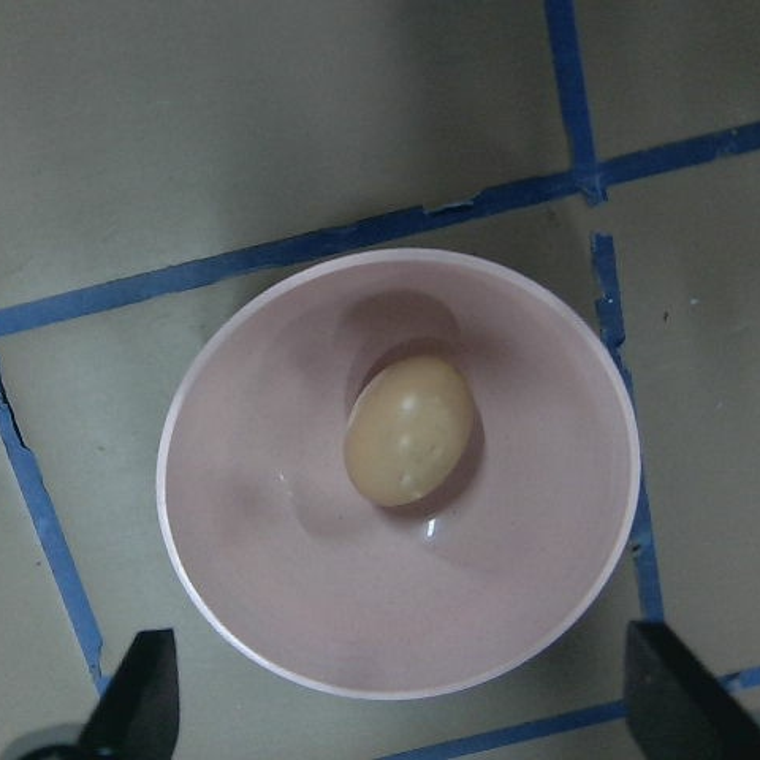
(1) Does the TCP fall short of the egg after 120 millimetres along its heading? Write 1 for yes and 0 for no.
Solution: 0
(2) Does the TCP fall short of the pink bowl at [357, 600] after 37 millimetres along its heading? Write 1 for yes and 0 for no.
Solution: 1
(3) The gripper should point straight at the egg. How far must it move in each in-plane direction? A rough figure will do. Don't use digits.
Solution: twelve millimetres to the right / thirty-eight millimetres up
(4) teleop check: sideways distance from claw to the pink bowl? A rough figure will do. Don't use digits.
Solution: six millimetres to the left
